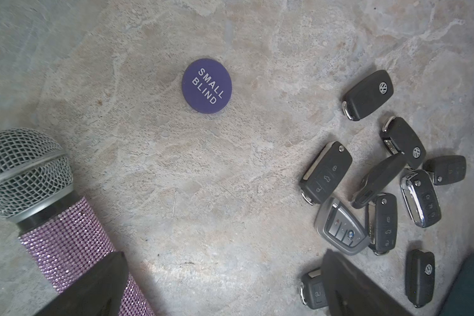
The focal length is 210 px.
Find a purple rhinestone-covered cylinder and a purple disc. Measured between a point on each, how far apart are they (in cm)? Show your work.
Purple rhinestone-covered cylinder: at (70, 242), depth ≈ 13.5 cm
Purple disc: at (206, 79), depth ≈ 19.3 cm
Difference in the image plane ≈ 13.9 cm
Depth difference = 19.3 - 13.5 = 5.8 cm
Distance = √(difference in the image plane² + depth difference²) = √(13.9² + 5.8²) = 15.1 cm
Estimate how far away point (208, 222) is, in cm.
19.9
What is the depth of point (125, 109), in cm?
17.8
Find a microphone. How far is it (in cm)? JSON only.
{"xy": [19, 176], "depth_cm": 12.2}
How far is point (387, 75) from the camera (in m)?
0.238
